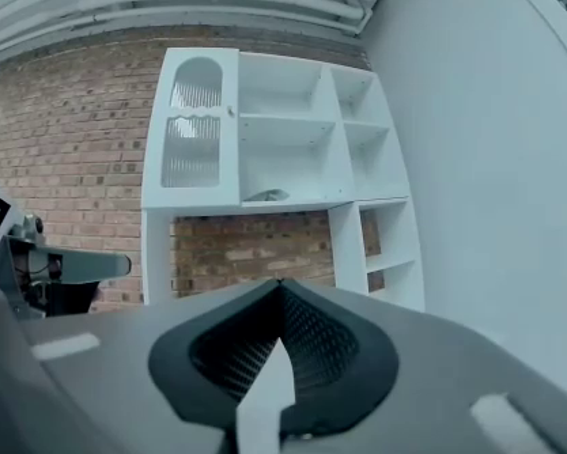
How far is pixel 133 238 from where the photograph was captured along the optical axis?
79.5 cm

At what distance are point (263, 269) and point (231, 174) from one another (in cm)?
47.8

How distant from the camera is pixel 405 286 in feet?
2.71

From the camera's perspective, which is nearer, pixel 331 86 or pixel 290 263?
pixel 331 86

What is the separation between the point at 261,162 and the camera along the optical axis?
0.87 m

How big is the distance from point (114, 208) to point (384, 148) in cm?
125.4

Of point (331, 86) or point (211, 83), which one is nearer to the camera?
point (211, 83)

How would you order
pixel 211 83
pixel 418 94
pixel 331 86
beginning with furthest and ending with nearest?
pixel 418 94 → pixel 331 86 → pixel 211 83

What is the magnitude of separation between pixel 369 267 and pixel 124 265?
734 mm

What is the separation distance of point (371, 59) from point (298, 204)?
133.2 cm

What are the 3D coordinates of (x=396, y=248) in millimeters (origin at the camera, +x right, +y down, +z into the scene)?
(497, 108, 865)

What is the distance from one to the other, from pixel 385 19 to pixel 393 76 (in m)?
0.45

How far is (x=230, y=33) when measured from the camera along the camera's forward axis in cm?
92.7

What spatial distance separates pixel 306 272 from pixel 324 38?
1.58m

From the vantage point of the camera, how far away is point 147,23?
0.79m

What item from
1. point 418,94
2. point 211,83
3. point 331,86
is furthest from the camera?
point 418,94

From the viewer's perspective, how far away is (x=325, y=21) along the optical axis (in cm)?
91.5

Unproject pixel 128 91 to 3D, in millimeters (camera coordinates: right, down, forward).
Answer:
(-847, -680, 784)

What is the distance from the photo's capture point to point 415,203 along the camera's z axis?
41.24 inches

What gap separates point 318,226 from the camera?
38.94 inches

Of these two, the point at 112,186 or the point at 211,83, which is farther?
the point at 112,186

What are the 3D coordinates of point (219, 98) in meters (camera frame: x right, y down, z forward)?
(-0.224, -0.434, 0.597)

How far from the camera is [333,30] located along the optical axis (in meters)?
1.09
